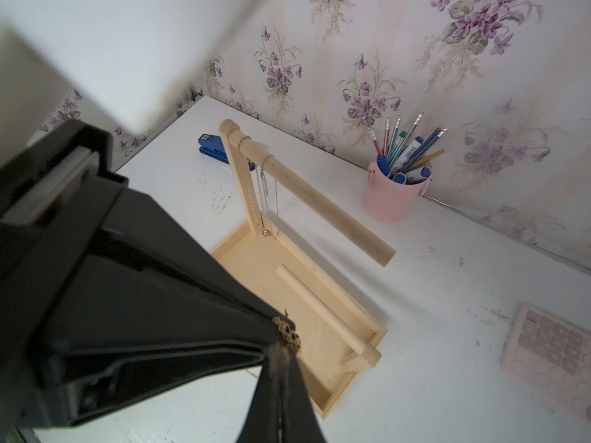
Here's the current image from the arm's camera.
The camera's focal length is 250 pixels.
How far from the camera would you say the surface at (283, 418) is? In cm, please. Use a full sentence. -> Looking through the camera, the surface at (283, 418) is about 6.4 cm away.
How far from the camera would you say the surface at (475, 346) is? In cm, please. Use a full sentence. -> Looking through the camera, the surface at (475, 346) is about 41.8 cm away.
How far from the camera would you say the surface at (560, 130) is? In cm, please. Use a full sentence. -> Looking through the camera, the surface at (560, 130) is about 39.0 cm away.
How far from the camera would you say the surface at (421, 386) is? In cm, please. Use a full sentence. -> Looking through the camera, the surface at (421, 386) is about 39.0 cm away.
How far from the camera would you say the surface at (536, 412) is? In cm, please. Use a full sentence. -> Looking through the camera, the surface at (536, 412) is about 38.0 cm away.
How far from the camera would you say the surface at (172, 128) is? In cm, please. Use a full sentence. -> Looking through the camera, the surface at (172, 128) is about 65.7 cm away.
